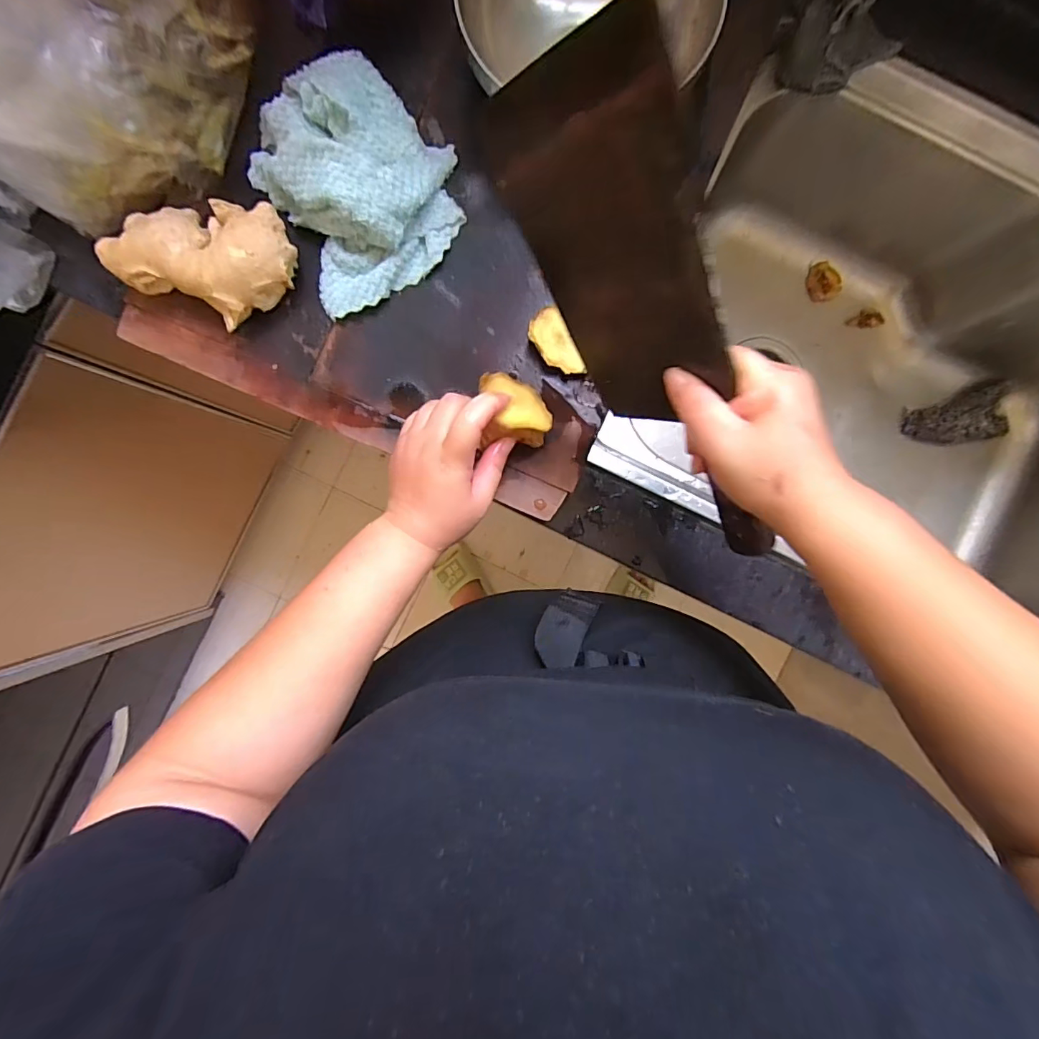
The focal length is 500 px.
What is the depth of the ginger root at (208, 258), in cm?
37.1
